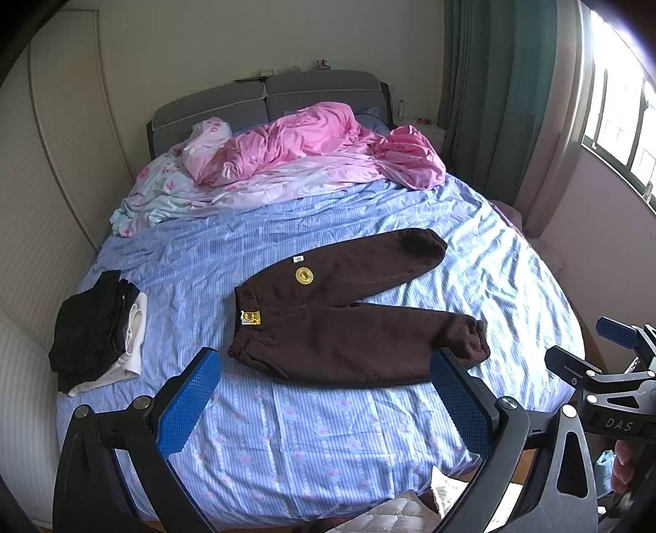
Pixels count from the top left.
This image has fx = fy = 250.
Q1. How far does the camera sit from the blue striped bedsheet near (312, 431) in cm? Leave out the unit.
A1. 39.7

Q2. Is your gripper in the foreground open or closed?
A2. It is open.

Q3. Give me the depth of the dark brown sweatpants near (349, 324). Answer in cm. Leave out the unit.
A3. 50.9

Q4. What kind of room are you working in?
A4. You are working in a bedroom.

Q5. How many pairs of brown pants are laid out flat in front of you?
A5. There is one pair of brown pants laid out flat.

